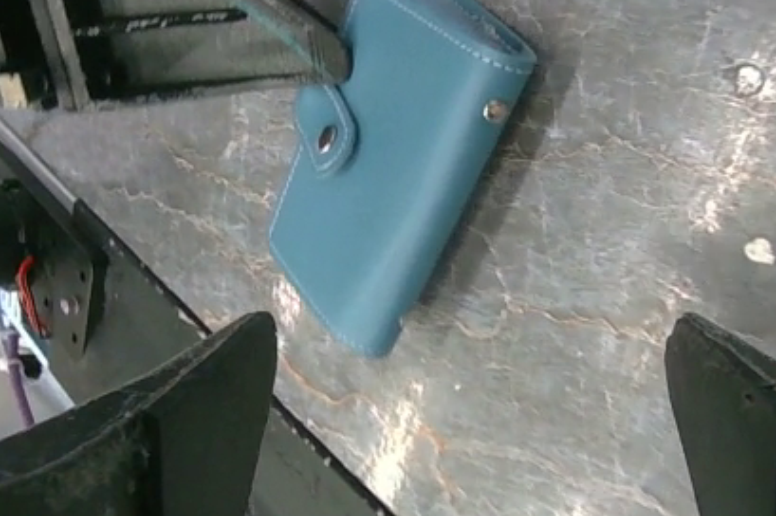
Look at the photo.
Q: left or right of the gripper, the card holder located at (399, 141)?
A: Left.
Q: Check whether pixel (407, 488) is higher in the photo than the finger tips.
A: No.
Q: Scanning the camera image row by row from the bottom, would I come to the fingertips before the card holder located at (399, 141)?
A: Yes.
